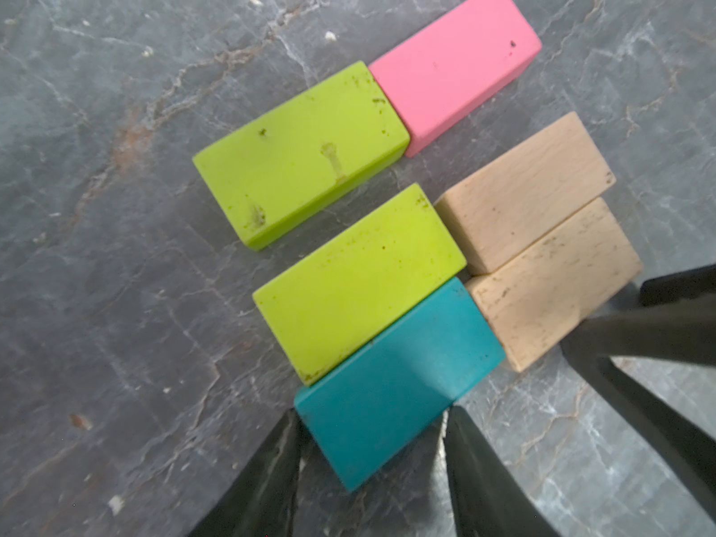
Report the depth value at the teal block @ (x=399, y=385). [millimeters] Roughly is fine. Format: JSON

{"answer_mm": 88}

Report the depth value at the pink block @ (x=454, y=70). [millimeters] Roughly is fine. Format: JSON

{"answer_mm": 99}

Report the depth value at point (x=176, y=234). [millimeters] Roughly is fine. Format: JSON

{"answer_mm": 100}

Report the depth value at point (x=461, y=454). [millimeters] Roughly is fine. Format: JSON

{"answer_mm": 77}

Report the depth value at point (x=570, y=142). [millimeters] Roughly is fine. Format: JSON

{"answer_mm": 101}

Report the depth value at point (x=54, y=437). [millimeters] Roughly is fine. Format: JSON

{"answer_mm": 93}

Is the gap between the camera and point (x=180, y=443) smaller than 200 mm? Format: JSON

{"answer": true}

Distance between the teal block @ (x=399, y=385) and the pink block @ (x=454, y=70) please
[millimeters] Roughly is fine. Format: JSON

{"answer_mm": 98}

